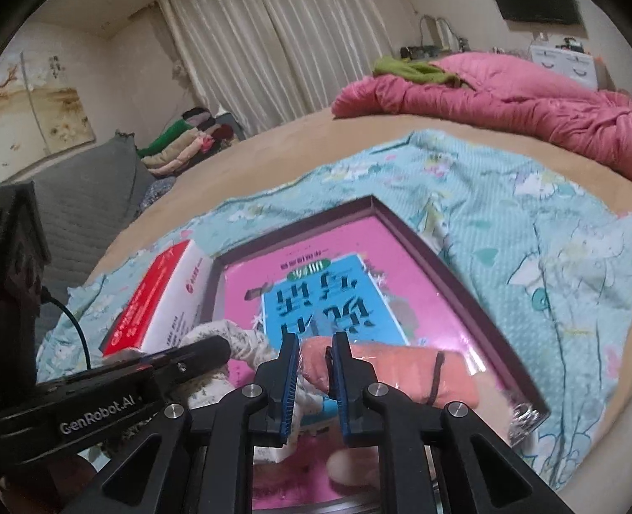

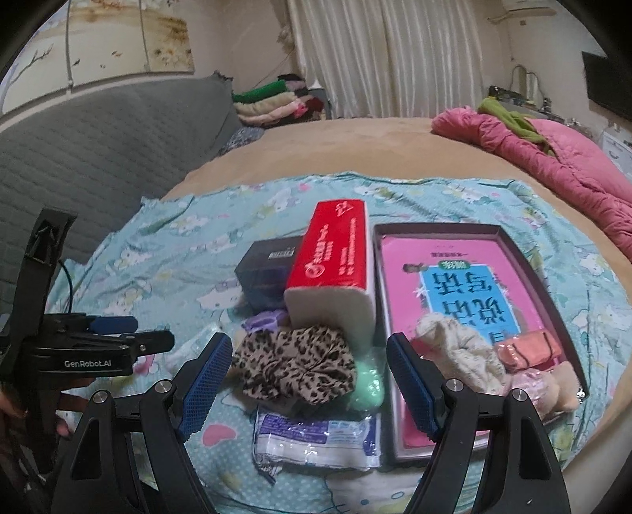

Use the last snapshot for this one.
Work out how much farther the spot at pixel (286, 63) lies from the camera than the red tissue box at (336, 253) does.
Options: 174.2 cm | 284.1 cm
174.2 cm
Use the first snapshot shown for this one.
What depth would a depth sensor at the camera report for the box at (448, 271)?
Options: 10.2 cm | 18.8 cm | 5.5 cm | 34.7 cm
18.8 cm
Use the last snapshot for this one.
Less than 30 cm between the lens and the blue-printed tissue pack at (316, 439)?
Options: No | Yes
Yes
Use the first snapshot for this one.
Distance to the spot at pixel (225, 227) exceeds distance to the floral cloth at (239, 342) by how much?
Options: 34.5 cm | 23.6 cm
34.5 cm
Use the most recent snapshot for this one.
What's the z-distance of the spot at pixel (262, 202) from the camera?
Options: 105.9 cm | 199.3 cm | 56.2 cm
56.2 cm
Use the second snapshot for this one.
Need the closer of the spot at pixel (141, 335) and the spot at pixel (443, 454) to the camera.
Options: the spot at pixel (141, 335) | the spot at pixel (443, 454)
the spot at pixel (443, 454)
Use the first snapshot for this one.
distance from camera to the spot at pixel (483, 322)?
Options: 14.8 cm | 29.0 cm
14.8 cm
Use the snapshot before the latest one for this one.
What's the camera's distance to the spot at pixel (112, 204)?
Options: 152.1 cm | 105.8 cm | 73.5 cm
105.8 cm
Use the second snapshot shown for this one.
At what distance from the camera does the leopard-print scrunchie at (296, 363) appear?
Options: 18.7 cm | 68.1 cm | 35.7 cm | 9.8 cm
18.7 cm
